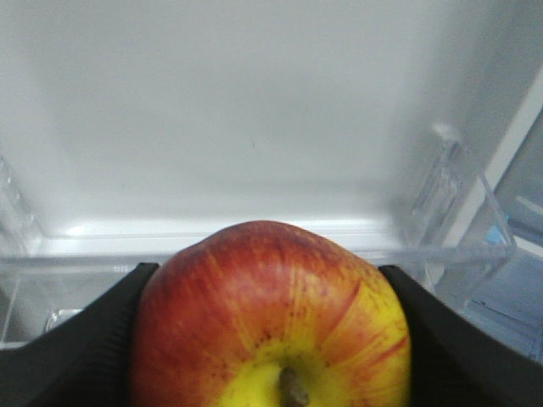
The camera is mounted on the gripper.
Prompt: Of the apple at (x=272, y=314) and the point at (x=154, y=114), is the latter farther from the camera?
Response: Yes.

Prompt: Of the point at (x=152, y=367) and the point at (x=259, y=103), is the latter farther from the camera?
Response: Yes.

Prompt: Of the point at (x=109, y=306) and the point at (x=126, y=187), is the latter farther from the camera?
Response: Yes.

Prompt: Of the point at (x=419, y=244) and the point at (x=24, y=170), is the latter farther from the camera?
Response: No.

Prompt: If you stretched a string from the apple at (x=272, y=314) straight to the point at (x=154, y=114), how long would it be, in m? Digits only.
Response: 0.195

